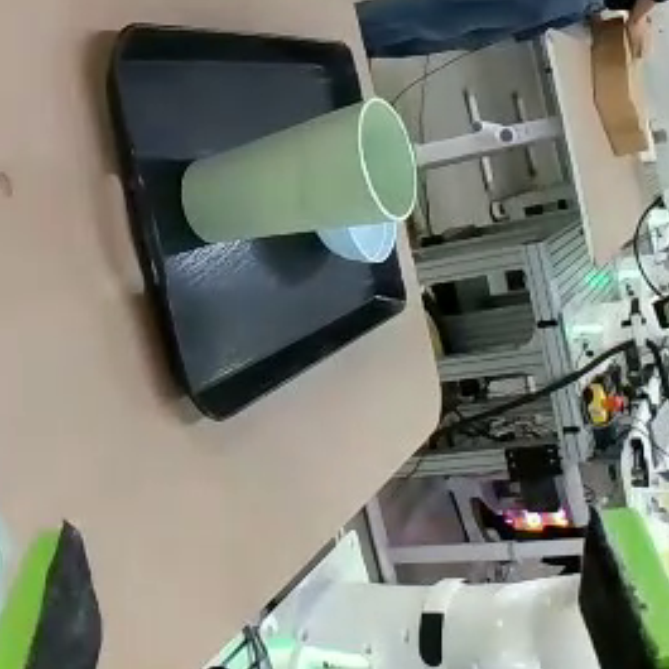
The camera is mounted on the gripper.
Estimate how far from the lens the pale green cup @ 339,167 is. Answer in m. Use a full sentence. Looking through the camera, the pale green cup @ 339,167 is about 0.596 m away.
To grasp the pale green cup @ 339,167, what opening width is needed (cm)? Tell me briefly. For the pale green cup @ 339,167, the width is 7.4 cm.
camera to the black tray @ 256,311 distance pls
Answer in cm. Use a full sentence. The black tray @ 256,311 lies at roughly 74.2 cm from the camera.
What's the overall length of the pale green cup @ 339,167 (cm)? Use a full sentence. The span of the pale green cup @ 339,167 along its longest direction is 17.1 cm.
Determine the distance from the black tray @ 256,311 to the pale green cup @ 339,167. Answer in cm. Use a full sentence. The segment joining the black tray @ 256,311 and the pale green cup @ 339,167 has a length of 19.4 cm.
